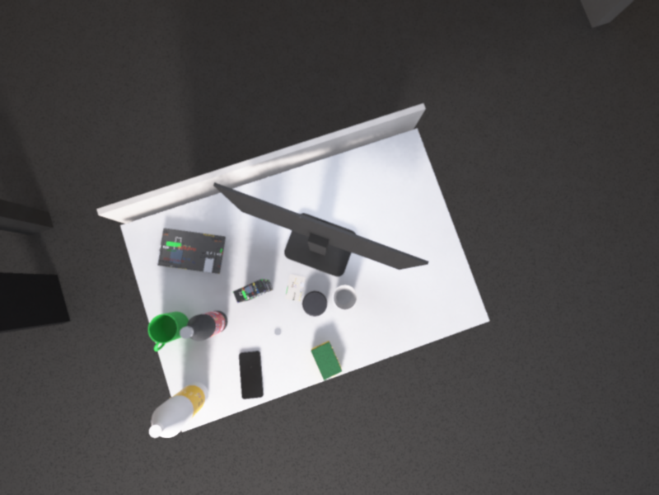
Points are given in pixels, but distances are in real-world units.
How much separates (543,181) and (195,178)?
2070mm

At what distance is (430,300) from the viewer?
1320 millimetres

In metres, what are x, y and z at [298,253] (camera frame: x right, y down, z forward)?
(-0.106, 0.021, 1.315)

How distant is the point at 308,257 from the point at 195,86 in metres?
1.635

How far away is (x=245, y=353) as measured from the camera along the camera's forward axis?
1279 mm

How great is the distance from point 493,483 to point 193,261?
81.75 inches

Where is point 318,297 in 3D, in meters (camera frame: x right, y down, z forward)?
(-0.037, 0.166, 1.277)

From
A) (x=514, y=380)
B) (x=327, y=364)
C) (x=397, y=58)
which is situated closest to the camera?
(x=327, y=364)

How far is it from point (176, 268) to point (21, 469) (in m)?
1.830

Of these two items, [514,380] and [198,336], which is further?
[514,380]

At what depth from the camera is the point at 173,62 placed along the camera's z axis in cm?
236.0

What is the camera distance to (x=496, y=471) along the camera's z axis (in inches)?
85.53

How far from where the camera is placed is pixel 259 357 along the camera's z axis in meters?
1.279

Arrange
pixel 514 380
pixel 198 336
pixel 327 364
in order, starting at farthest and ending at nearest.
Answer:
pixel 514 380 → pixel 327 364 → pixel 198 336

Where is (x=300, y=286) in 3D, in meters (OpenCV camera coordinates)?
(-0.100, 0.134, 1.313)

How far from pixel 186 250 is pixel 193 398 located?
472mm

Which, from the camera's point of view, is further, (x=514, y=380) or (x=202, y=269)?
(x=514, y=380)

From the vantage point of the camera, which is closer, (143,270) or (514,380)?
(143,270)

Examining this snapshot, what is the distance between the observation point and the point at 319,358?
4.124 ft

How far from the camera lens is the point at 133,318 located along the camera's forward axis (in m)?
2.205

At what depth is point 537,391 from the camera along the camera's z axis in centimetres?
222.1

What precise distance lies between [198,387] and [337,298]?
0.531m

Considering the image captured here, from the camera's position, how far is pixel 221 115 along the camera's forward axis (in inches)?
91.94
